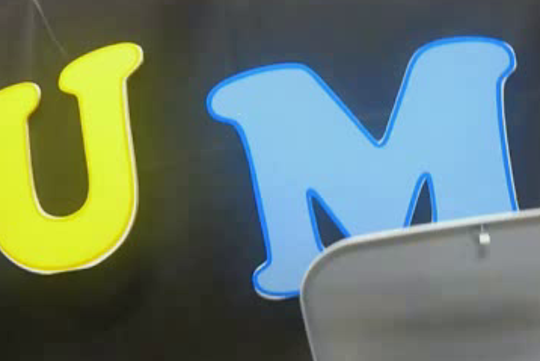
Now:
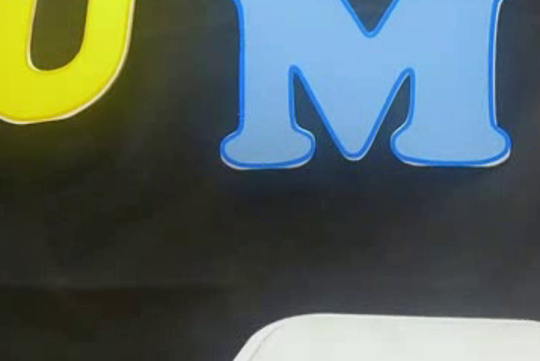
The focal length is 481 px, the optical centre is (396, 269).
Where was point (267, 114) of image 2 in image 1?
[293, 241]
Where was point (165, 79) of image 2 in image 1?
[181, 213]
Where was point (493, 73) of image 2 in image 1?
[508, 161]
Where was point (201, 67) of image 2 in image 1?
[214, 196]
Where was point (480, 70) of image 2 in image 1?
[494, 160]
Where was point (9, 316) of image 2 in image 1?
out of view
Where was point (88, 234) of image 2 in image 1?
out of view
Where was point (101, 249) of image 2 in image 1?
out of view
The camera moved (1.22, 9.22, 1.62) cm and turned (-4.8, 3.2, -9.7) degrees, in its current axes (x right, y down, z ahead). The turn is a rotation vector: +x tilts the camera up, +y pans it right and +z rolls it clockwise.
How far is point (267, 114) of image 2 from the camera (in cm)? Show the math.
Same point in image 1: (293, 241)
Lens distortion: too large to triangulate
Depth by eye ≈ 49.9 cm
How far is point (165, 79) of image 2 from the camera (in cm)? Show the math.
Same point in image 1: (181, 213)
Lens distortion: too large to triangulate
Depth by eye ≈ 47.7 cm
